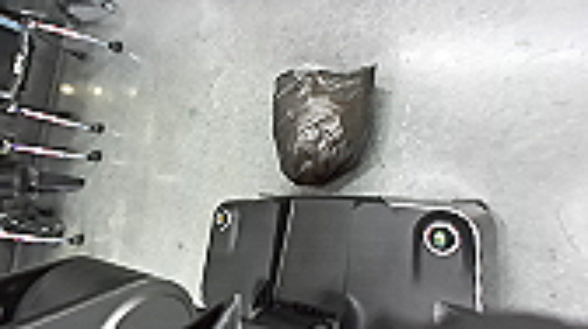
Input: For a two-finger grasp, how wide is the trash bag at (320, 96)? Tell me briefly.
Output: The span of the trash bag at (320, 96) from edge to edge is 26.1 cm.
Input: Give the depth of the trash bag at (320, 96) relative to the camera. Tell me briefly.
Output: Seen from the camera, the trash bag at (320, 96) lies at a depth of 83.3 cm.
